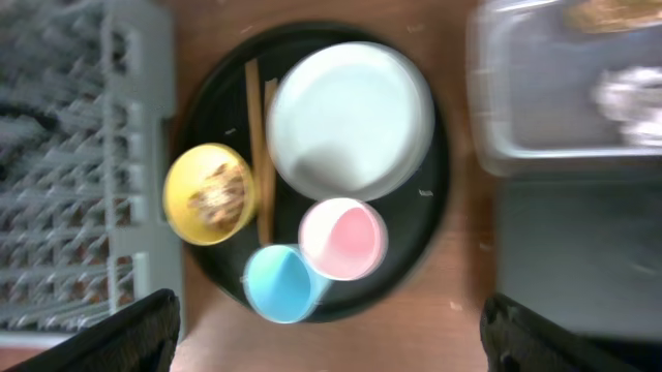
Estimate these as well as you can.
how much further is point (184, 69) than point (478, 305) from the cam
5.1 inches
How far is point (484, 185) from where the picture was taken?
14.1 inches
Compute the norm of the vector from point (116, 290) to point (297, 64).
13.5 inches
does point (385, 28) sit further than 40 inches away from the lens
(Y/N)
N
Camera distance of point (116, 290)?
14.9 inches
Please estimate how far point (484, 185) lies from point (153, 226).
15.9 inches
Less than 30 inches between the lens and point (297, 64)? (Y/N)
Y
